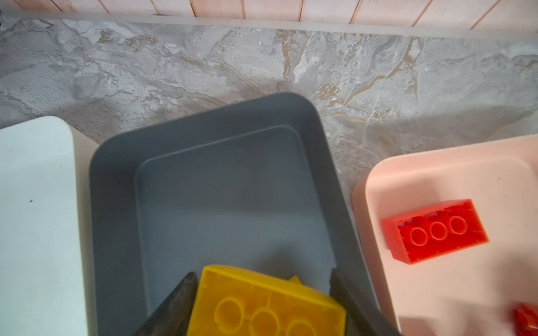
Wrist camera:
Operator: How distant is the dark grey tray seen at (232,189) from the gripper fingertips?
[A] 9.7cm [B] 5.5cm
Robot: A
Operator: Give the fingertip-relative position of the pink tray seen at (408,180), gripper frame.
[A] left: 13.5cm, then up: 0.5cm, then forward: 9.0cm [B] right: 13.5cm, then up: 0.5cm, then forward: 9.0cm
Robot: B
